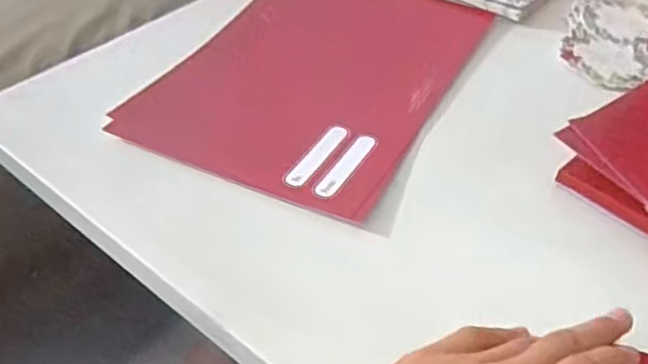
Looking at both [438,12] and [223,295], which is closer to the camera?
[223,295]

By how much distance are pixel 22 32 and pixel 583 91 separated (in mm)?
545

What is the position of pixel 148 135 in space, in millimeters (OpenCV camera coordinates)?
(-107, -28, 395)

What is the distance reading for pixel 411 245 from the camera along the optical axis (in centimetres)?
35.1

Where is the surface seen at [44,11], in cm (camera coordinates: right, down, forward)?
(-29.4, -17.9, 69.3)

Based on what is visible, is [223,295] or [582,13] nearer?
[223,295]

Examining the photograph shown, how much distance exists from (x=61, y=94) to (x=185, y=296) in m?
0.215

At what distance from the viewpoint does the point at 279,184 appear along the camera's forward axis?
0.370 meters

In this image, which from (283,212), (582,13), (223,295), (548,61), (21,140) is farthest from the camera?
(582,13)

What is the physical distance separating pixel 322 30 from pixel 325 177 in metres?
0.165

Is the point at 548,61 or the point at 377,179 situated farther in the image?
the point at 548,61

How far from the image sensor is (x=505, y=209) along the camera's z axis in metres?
0.371

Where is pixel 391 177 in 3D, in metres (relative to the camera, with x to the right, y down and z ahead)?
(0.041, -0.002, 0.383)

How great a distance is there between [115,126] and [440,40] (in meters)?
0.243

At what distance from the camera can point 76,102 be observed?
1.505 feet

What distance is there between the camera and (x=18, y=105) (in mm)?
437

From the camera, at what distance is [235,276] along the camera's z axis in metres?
0.327

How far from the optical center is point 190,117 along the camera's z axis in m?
0.411

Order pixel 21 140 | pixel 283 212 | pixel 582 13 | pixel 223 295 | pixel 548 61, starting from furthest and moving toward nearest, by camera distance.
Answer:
pixel 582 13
pixel 548 61
pixel 21 140
pixel 283 212
pixel 223 295

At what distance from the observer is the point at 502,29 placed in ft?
1.639

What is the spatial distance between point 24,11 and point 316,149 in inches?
17.83

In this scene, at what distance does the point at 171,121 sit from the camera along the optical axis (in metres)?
0.408

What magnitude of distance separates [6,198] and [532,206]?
0.533 metres
